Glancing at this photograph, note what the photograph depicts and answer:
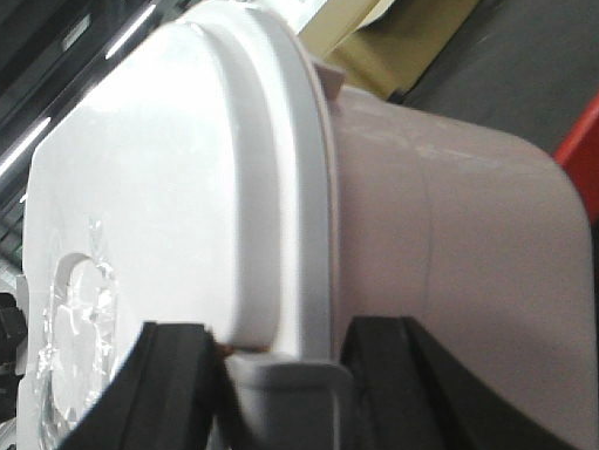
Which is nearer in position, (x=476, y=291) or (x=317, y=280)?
(x=317, y=280)

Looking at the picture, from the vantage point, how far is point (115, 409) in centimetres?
8.4

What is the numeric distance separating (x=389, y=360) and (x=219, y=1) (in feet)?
0.335

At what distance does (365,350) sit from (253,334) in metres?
0.023

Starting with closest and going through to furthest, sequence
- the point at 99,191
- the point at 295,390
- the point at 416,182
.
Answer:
the point at 295,390, the point at 416,182, the point at 99,191

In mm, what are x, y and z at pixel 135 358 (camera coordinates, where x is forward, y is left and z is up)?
(96, 27, -22)

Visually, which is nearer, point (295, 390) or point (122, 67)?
point (295, 390)

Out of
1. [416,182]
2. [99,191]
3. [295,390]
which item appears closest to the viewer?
[295,390]

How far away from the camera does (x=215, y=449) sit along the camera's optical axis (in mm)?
114

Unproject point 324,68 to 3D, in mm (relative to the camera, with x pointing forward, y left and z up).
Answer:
(132, -6, 36)

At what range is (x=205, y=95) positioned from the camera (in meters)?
0.127

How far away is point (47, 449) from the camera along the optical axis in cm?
20.2

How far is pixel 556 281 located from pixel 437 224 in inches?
1.67

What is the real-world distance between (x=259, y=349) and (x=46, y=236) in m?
0.138

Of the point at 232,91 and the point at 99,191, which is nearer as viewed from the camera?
the point at 232,91

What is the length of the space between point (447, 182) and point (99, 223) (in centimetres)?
10.1

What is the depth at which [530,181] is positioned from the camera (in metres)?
0.161

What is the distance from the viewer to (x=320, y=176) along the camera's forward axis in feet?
0.376

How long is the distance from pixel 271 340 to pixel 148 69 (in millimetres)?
87

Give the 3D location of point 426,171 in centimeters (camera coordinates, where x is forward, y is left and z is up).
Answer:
(13.8, -3.0, 1.3)

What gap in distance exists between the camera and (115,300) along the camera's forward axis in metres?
0.159

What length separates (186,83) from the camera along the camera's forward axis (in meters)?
0.136

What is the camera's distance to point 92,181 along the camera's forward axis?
0.180 meters
